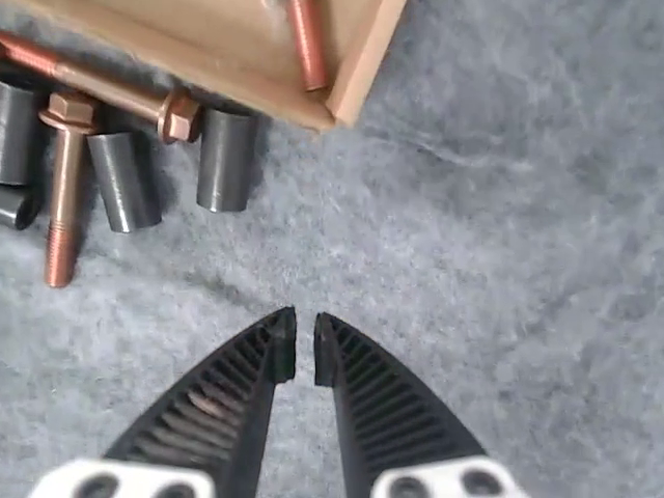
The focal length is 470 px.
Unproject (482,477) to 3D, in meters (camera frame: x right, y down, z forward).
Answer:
(0.023, 0.037, 0.076)

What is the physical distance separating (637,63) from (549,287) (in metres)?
0.09

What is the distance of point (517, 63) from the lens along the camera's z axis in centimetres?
16.0

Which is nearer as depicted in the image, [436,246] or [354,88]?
[354,88]

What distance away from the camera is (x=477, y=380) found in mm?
199

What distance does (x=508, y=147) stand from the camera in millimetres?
169

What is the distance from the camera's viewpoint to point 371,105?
165 millimetres

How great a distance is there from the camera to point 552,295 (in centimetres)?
18.7

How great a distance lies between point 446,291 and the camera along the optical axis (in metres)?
0.19

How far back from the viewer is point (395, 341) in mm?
194

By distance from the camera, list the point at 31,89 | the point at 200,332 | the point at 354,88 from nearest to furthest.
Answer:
the point at 354,88 < the point at 31,89 < the point at 200,332

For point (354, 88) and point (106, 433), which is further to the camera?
point (106, 433)

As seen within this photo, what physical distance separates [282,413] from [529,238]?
12.6cm

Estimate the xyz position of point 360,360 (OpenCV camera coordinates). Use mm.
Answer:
(4, 26, 109)

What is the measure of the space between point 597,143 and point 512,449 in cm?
13.4

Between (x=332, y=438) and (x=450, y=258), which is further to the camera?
(x=332, y=438)

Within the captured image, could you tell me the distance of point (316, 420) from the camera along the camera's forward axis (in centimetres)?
20.5

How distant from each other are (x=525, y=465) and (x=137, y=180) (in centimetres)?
20.3

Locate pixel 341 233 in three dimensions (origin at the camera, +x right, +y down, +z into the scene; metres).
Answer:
(0.000, -0.006, 0.180)

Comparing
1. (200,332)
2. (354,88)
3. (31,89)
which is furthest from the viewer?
(200,332)

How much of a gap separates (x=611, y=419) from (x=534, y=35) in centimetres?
16.2

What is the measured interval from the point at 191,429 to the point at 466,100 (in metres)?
0.14

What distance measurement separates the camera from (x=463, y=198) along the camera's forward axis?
0.576 ft
